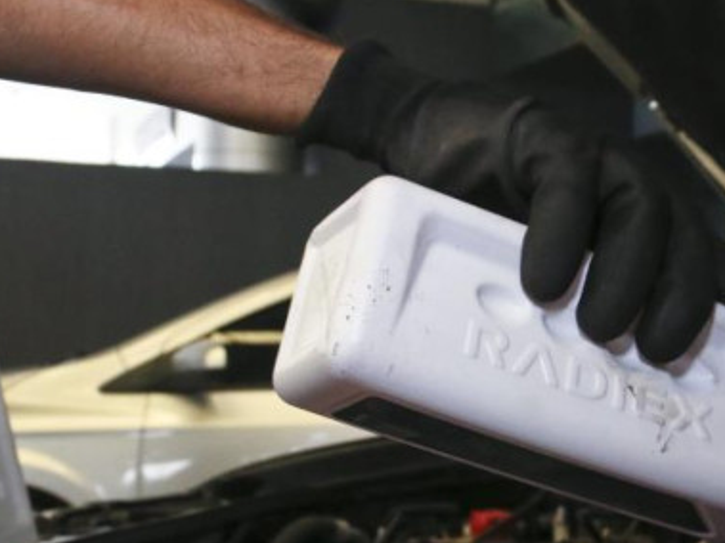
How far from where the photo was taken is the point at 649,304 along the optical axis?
2.07 feet

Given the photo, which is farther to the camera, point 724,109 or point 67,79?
point 724,109

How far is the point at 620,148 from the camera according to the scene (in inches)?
25.5

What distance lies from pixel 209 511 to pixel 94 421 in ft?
7.30

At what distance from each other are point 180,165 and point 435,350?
6054 mm

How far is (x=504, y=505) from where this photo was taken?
5.27 ft

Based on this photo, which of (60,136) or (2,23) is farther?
(60,136)

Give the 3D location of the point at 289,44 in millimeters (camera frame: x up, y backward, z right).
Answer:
(115, -708, -37)

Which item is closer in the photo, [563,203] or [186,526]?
[563,203]

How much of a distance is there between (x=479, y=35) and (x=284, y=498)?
531cm

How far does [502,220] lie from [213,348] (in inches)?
120

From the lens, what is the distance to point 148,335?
3849 mm

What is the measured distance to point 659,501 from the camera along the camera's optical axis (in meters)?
0.66

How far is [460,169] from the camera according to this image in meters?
0.67

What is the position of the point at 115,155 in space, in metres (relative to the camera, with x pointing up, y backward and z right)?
(0.53, -6.40, -1.14)

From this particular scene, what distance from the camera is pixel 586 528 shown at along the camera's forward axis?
1.39 m

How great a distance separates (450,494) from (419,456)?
86 millimetres

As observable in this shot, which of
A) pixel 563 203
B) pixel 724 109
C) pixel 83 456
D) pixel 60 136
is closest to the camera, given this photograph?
pixel 563 203

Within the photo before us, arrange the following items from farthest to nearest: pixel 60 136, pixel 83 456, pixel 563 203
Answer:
pixel 60 136, pixel 83 456, pixel 563 203

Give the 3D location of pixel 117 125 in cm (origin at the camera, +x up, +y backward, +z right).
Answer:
(67, -635, -112)

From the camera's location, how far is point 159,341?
3743 mm

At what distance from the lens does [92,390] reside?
3632 millimetres

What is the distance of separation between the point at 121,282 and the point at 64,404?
114 inches
